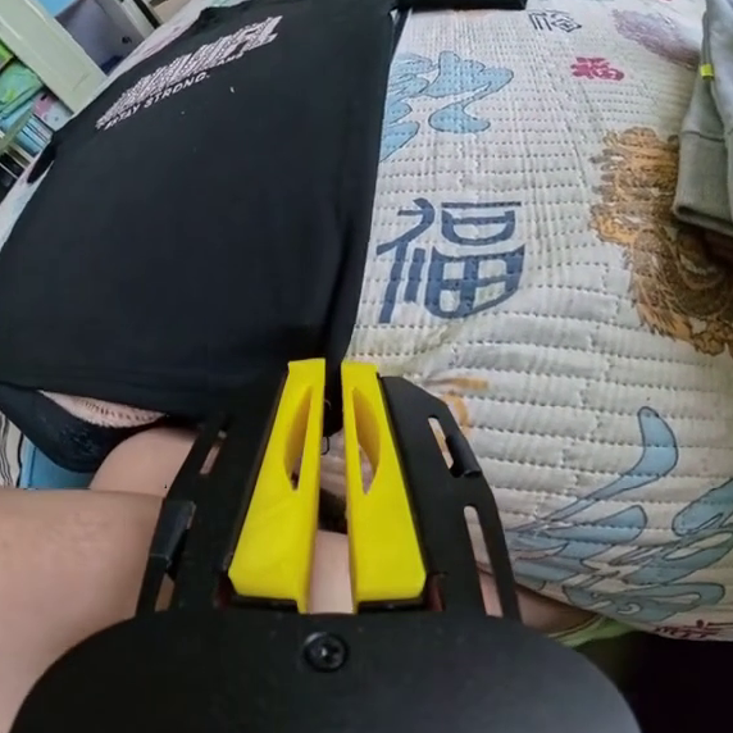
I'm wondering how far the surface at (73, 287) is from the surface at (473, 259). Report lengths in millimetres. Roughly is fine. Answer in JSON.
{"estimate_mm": 410}
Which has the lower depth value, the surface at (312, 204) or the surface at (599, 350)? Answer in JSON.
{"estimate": "surface at (599, 350)"}
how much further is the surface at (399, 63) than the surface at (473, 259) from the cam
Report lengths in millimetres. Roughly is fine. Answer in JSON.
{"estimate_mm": 105}
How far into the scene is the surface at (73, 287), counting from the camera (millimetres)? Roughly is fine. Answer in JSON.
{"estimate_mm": 319}
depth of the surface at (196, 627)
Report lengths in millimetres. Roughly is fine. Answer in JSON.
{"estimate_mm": 44}
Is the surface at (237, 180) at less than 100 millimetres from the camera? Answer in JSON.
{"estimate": false}
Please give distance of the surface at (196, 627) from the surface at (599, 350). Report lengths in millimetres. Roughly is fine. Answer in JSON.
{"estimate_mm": 234}
